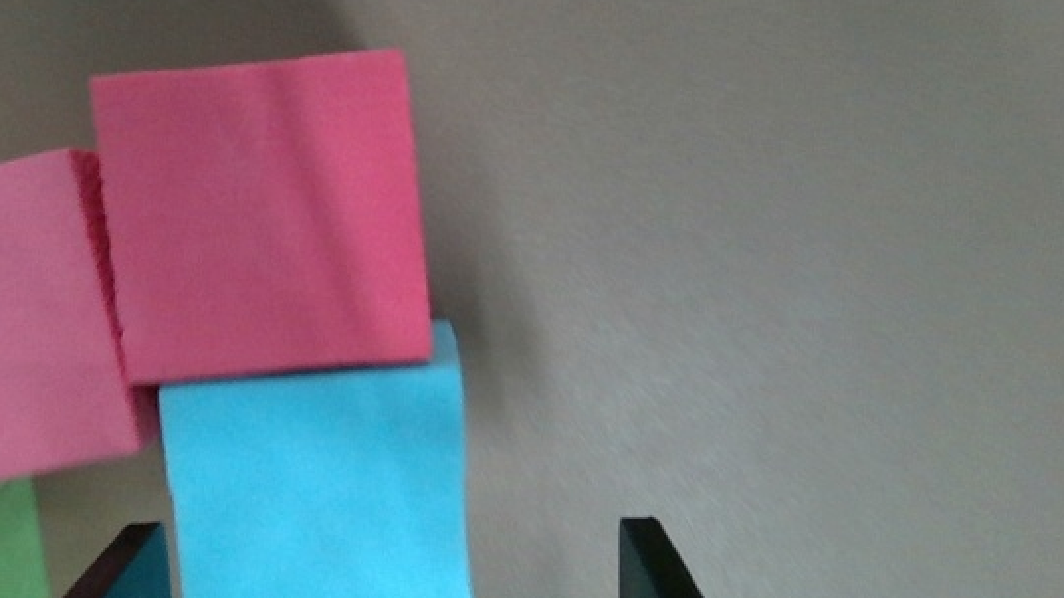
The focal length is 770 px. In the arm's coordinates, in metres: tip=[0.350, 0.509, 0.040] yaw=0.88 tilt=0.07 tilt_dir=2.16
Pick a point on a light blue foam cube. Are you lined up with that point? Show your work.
Light blue foam cube: pixel (321, 525)
Going straight down, the gripper lands at: (395, 529)
Error right in the image: about -0.014 m
Error up in the image: about 0.007 m
Image right, in the arm's axes = (cos(yaw), sin(yaw)) = (cos(0.88), sin(0.88)) = (0.637, 0.771)
Image up, in the arm's axes = (-sin(yaw), cos(yaw)) = (-0.771, 0.637)
Move = error right * image right + error up * image up = -0.014 * (0.637, 0.771) + 0.007 * (-0.771, 0.637) = (-0.014, -0.006) m
New position = tip + move = (0.350, 0.509) + (-0.014, -0.006) = (0.336, 0.503) m
Distance to move = sqrt((-0.014)^2 + (-0.006)^2) = 0.015 m
Lined up (within 0.02 m)? 0.015 < 0.02, so yes
